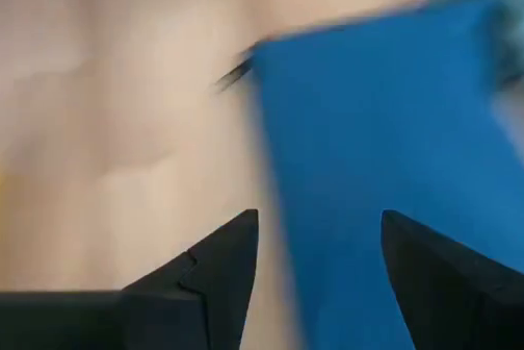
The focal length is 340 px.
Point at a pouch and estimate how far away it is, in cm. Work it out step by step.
Position in the image: (400, 153)
Edge pixels: (280, 208), (520, 154)
Apparent size = sqrt((520 - 280)**2 + (208 - 154)**2) = 246 px
Real size ~ 13.1 cm
Depth = focal length * real size / apparent size = 340 * 13.1 / 246 = 18.1 cm
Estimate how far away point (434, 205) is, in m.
0.17
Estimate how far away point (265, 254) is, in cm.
21.4
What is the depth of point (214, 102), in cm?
23.5
